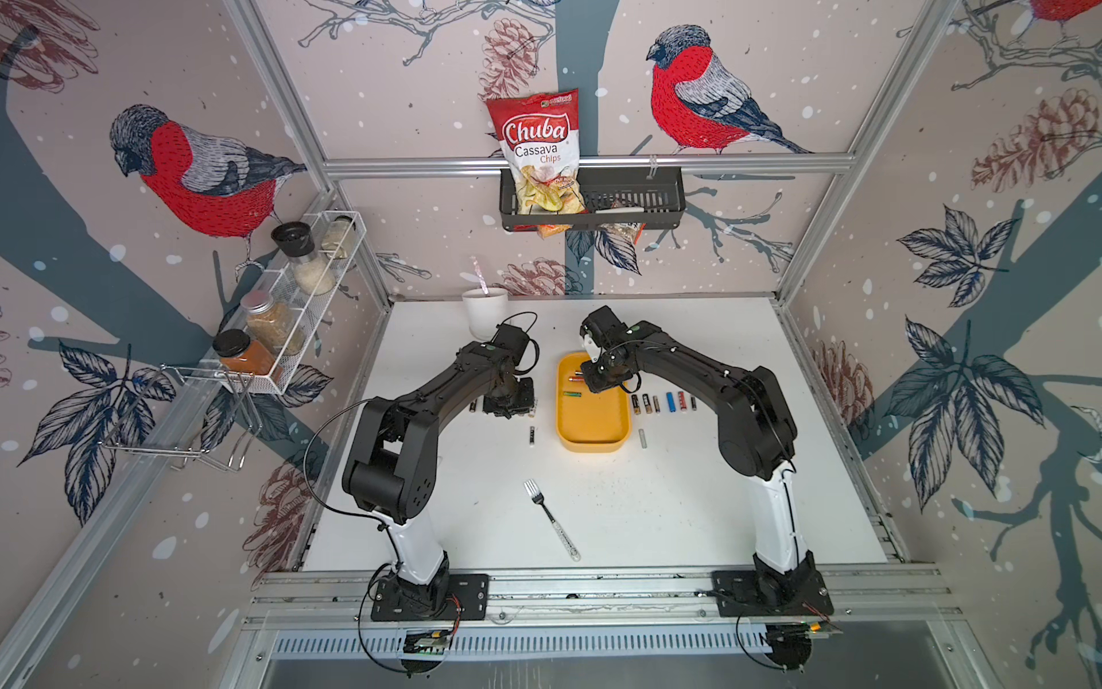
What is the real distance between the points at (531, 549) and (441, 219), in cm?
81.6
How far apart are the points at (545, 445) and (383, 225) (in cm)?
70.6
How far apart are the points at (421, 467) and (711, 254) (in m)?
1.008
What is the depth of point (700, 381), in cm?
60.1
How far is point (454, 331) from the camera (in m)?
1.157
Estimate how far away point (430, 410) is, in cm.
51.4
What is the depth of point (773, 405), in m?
0.566
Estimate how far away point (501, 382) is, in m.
0.705
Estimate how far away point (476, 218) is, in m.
1.098
